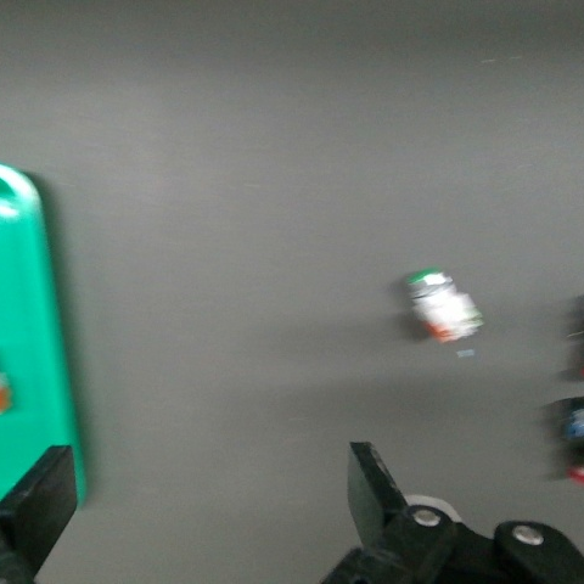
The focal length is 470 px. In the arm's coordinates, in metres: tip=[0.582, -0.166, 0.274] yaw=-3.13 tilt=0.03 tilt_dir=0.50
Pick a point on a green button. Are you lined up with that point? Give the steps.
Green button: at (425, 276)
Spot straight below the gripper: (240, 333)
Gap right in the image ≈ 0.161 m
Gap up in the image ≈ 0.052 m
Image right, in the arm's axes = (cos(yaw), sin(yaw)) = (cos(-3.13), sin(-3.13)) = (-1.000, -0.012)
Image up, in the arm's axes = (-sin(yaw), cos(yaw)) = (0.012, -1.000)
Move = gap right * image right + gap up * image up = 0.161 * (-1.000, -0.012) + 0.052 * (0.012, -1.000) = (-0.160, -0.054) m
Goal = tip + move = (0.582, -0.166) + (-0.160, -0.054) = (0.422, -0.220) m
Length of the move = sqrt((-0.160)^2 + (-0.054)^2) = 0.169 m
Lined up (within 0.02 m)? 0.169 >= 0.02, so no
